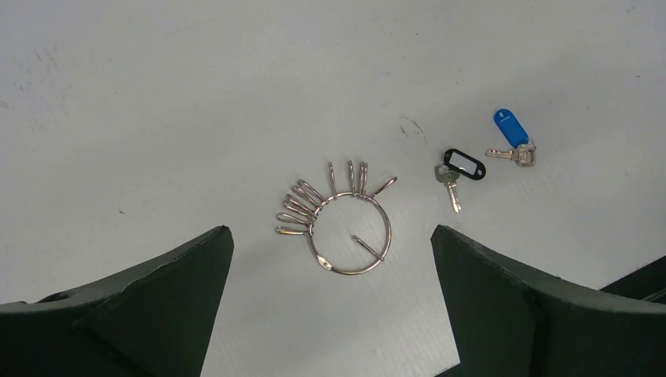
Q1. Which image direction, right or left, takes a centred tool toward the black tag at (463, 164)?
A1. Right

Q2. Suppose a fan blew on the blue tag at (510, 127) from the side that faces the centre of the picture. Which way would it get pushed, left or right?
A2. Right

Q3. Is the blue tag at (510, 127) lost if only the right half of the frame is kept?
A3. No

